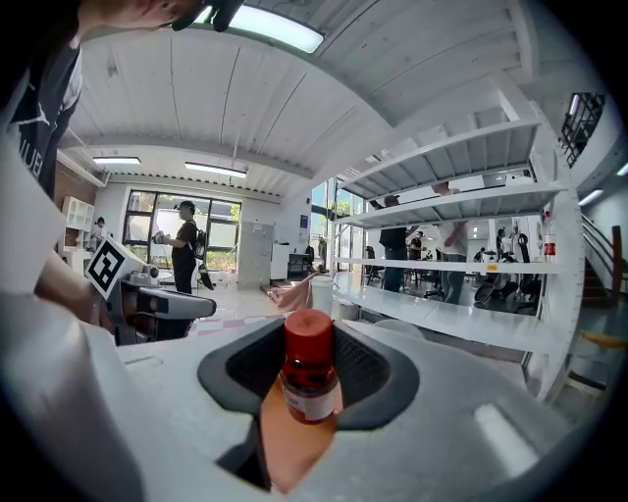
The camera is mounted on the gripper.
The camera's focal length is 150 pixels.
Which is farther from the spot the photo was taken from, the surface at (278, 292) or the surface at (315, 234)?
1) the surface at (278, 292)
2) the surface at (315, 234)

2)

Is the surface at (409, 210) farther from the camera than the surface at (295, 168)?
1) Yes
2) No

2)

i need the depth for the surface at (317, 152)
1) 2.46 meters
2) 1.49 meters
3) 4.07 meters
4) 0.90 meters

1)

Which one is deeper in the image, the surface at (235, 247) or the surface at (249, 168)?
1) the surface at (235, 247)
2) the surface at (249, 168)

1)

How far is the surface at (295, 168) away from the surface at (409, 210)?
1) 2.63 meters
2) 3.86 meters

1)

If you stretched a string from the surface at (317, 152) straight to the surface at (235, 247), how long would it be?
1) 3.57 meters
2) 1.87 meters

1)

